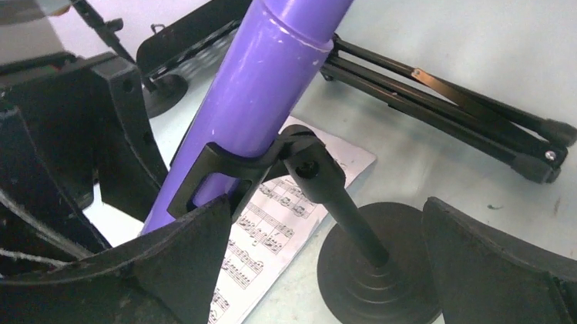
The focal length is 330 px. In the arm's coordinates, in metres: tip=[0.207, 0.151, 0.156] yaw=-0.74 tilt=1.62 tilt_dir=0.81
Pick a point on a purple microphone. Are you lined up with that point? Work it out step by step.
Purple microphone: at (282, 45)
Where the gripper would land, going straight down: (387, 309)
Error right in the image ≈ 0.009 m, ignoring height (the point only appears left of the landing spot because of the viewpoint)
Error up in the image ≈ 0.012 m
Image right, in the arm's axes = (cos(yaw), sin(yaw)) = (cos(-0.74), sin(-0.74)) = (0.738, -0.674)
Image up, in the arm's axes = (-sin(yaw), cos(yaw)) = (0.674, 0.738)
Move = error right · image right + error up · image up = 0.009 · (0.738, -0.674) + 0.012 · (0.674, 0.738) = (0.015, 0.003) m
Target = tip + move = (0.207, 0.151) + (0.015, 0.003) = (0.222, 0.154) m
Length of the move = √(0.015² + 0.003²) = 0.015 m
Lined up (within 0.02 m)? 0.015 < 0.02, so yes
